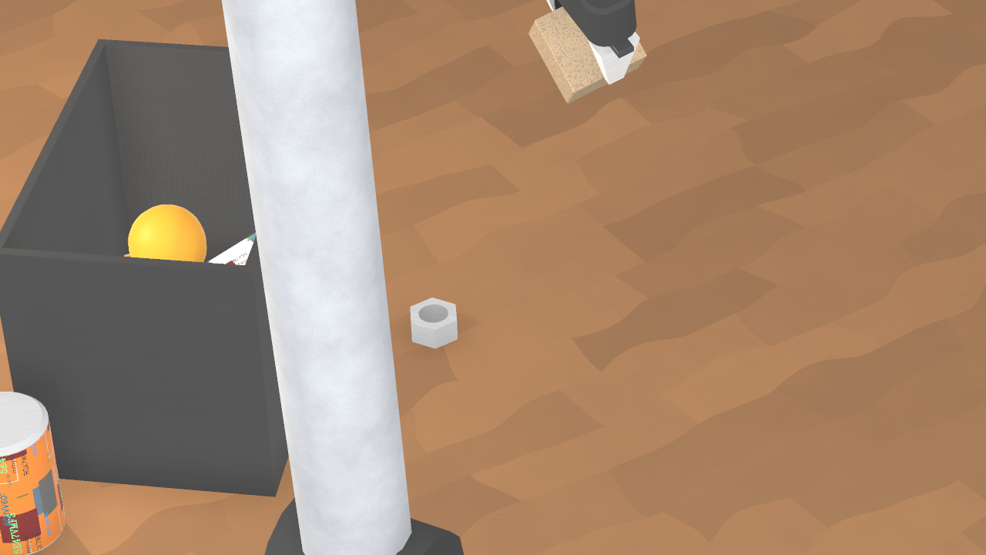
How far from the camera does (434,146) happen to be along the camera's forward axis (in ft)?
7.814

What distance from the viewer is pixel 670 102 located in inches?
95.77

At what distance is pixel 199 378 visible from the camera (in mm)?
1938

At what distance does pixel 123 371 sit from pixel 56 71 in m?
0.636

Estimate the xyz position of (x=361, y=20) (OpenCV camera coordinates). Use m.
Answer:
(-0.132, -0.257, 2.563)

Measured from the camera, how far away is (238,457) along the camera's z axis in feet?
6.499

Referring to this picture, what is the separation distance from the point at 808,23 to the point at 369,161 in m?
1.126

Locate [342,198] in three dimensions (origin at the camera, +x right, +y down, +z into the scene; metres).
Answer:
(-0.087, -0.046, 1.486)

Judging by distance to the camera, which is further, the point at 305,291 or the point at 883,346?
the point at 883,346

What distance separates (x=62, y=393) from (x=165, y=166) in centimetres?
29.2

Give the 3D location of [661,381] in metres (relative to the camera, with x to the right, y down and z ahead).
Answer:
(0.138, 0.086, 2.102)

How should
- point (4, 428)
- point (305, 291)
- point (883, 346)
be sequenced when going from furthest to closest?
point (883, 346) → point (4, 428) → point (305, 291)

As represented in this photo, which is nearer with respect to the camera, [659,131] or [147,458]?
[147,458]

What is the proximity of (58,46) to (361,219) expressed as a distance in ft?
3.628

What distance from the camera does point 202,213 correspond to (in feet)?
7.266

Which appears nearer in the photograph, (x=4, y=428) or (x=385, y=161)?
(x=4, y=428)

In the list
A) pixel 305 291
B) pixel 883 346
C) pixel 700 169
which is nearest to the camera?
pixel 305 291

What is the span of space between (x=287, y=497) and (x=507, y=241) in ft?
1.225

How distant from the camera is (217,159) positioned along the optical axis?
2177mm

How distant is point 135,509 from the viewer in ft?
6.537

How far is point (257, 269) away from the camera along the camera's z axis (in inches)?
74.09

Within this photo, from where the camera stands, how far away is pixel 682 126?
2.399 meters

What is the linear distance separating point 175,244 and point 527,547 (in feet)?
1.278
